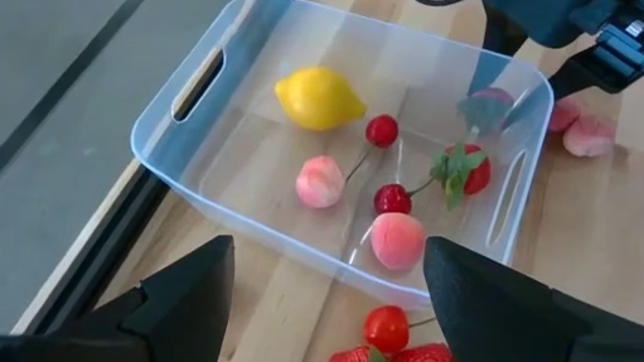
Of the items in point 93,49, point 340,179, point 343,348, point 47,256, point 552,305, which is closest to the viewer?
point 552,305

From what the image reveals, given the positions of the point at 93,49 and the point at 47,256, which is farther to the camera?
the point at 93,49

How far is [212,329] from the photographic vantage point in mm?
86

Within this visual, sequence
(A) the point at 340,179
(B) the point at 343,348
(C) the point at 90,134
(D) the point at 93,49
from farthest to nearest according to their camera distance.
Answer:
1. (D) the point at 93,49
2. (C) the point at 90,134
3. (A) the point at 340,179
4. (B) the point at 343,348

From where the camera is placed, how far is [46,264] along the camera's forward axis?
1.068m

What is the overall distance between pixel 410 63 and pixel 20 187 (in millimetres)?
1361

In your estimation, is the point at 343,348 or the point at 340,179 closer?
the point at 343,348

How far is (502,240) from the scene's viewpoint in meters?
0.191

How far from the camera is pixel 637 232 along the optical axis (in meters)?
0.263

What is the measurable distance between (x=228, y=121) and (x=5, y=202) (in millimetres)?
1246

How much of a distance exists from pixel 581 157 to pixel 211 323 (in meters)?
0.289

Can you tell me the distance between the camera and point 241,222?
0.755 ft

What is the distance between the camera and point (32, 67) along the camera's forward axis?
1423mm

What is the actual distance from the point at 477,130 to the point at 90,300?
0.907ft

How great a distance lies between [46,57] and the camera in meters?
1.443

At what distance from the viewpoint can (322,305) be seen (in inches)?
9.64

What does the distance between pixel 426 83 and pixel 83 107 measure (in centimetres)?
138.1

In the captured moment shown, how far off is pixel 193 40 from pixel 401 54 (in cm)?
135.9

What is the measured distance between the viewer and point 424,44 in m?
0.241

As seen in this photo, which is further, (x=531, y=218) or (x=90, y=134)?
(x=90, y=134)

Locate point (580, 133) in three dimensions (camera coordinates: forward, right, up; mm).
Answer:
(277, 168, 31)

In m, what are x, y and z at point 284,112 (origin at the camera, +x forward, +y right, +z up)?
(0.309, -0.029, 0.052)

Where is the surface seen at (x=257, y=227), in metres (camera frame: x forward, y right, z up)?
(0.221, -0.035, -0.025)
